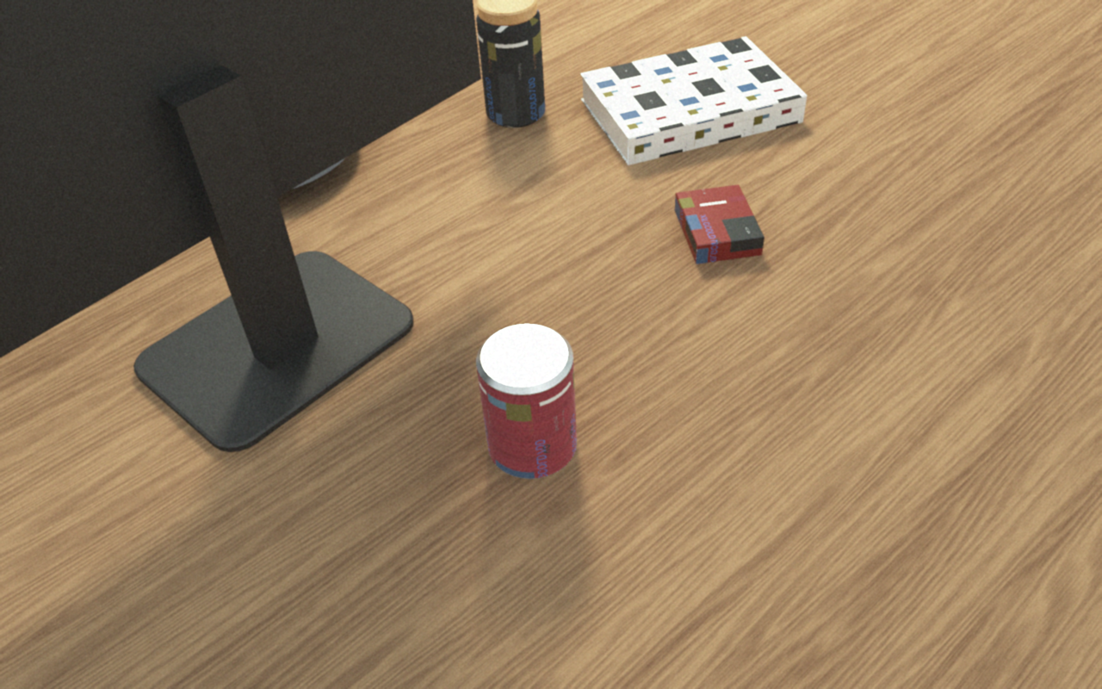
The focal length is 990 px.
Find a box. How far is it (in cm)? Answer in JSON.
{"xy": [718, 224], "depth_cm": 98.6}
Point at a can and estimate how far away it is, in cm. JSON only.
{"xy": [528, 400], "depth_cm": 73.1}
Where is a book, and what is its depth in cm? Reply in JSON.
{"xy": [690, 99], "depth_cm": 113.1}
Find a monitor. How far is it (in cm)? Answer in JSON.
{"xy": [202, 158], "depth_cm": 73.6}
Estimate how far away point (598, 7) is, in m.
1.375
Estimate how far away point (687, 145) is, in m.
1.115
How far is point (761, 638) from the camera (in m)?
0.696
